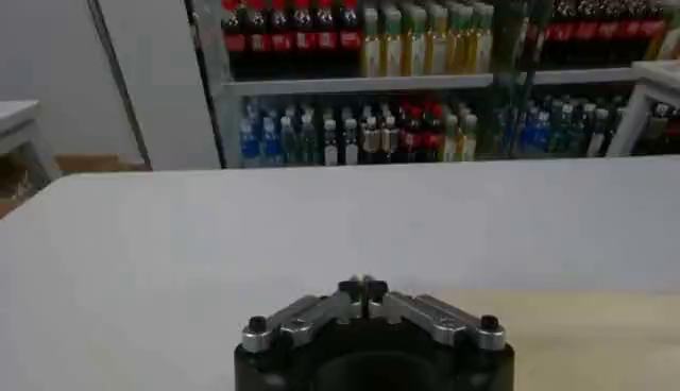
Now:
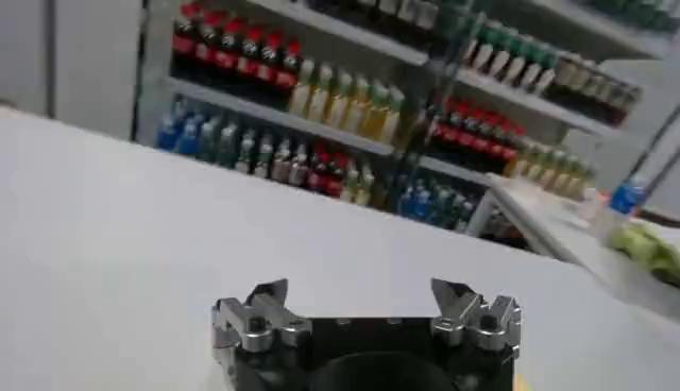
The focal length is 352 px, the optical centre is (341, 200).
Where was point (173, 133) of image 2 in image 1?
[254, 138]
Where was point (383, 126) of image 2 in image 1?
[475, 54]
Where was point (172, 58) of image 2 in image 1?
[230, 61]
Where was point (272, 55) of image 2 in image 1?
[329, 17]
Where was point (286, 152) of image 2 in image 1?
[372, 120]
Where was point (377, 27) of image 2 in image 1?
out of view
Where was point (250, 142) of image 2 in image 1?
[332, 122]
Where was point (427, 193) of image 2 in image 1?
[545, 114]
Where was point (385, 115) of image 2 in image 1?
[475, 39]
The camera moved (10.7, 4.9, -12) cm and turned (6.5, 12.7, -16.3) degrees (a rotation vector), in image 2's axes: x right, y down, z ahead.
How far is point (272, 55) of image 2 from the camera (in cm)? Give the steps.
Same point in image 1: (329, 17)
Lens distortion: small
Without the rotation = (329, 17) rotated by (-6.5, -12.7, 16.3) degrees = (298, 55)
Parallax in x = 298 - 272 = 26 px
Pixels from centre = 298 - 341 = -43 px
Depth = (focal length · move right - pixels from centre · move ahead) / parallax = (352 · 10.7 - (-43) · (-12)) / 26 = (3766.4 - 516) / 26 = 3250.4 / 26 = 125.0 cm
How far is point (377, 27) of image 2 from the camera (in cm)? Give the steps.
Same point in image 1: out of view, so can't triangulate
Estimated depth ≈ 126.5 cm
